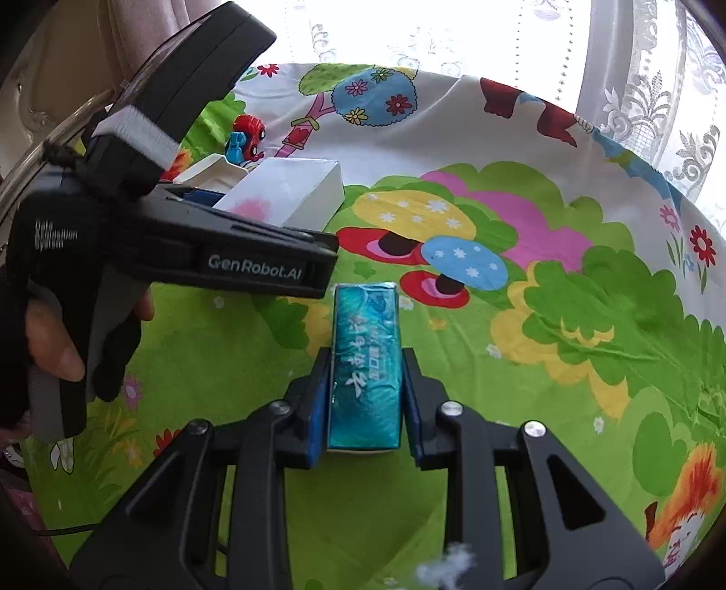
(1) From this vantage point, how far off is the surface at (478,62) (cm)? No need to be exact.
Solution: 24 cm
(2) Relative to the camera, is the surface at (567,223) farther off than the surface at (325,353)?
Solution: yep
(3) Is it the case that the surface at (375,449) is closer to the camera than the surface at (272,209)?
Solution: yep
